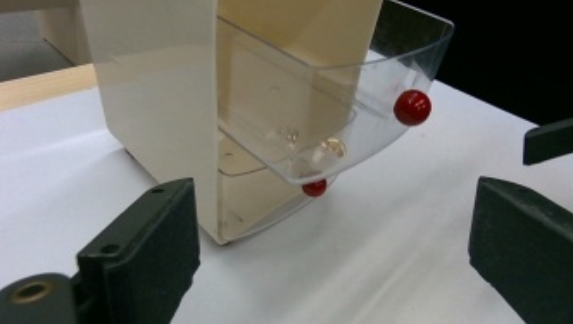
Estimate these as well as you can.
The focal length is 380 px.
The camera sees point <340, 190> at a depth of 13.4 inches.
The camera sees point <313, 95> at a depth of 5.7 inches.
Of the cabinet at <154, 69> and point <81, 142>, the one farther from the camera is point <81, 142>.
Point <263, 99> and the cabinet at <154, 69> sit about 3.5 inches from each other.
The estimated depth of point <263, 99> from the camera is 6.5 inches.
